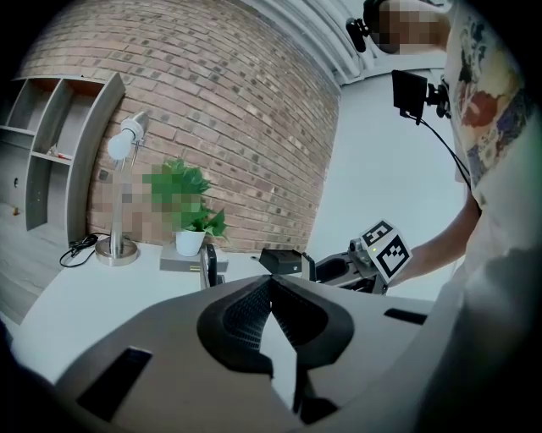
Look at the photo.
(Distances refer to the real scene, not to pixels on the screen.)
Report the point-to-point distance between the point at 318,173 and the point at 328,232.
About 0.486 meters

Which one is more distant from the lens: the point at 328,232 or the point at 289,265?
The point at 328,232

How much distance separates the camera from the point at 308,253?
About 1.073 meters

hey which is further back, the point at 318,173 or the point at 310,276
The point at 318,173

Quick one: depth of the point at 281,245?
About 0.896 meters

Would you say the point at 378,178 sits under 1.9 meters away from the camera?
Yes

